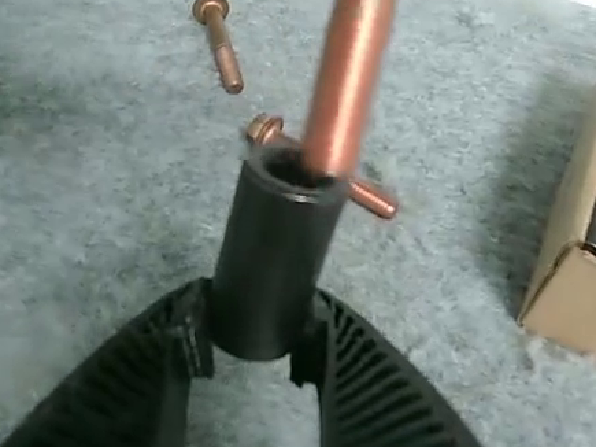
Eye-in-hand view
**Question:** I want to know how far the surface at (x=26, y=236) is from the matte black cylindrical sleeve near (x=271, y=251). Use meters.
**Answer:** Just about 0.161 m.

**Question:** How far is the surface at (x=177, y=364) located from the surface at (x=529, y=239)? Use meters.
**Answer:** roughly 0.198 m

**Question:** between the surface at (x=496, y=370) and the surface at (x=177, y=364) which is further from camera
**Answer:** It would be the surface at (x=496, y=370).

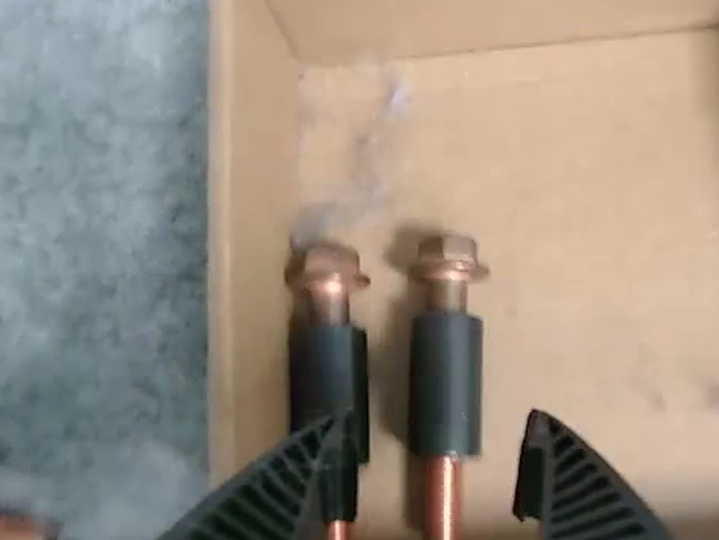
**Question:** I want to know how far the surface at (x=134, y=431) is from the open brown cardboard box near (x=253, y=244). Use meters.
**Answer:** Just about 0.067 m.

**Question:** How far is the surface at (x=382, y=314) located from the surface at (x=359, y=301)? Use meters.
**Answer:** roughly 0.007 m

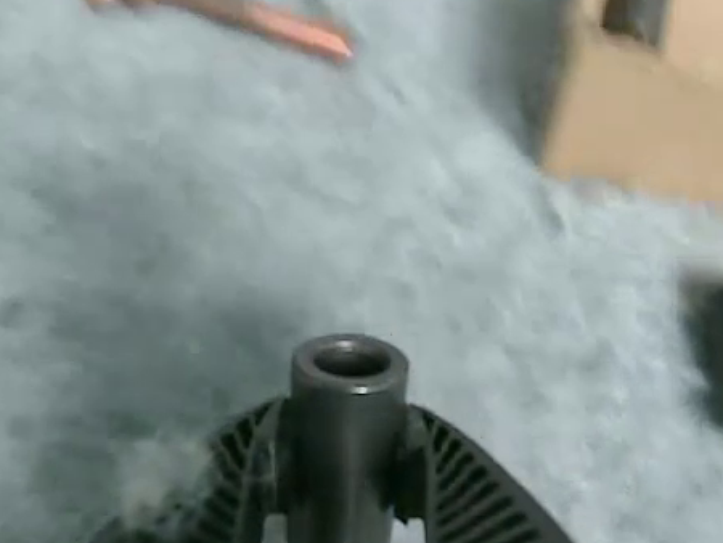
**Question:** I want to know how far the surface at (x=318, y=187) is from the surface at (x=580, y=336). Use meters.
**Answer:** Just about 0.079 m.

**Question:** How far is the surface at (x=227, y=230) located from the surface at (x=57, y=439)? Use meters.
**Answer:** roughly 0.065 m

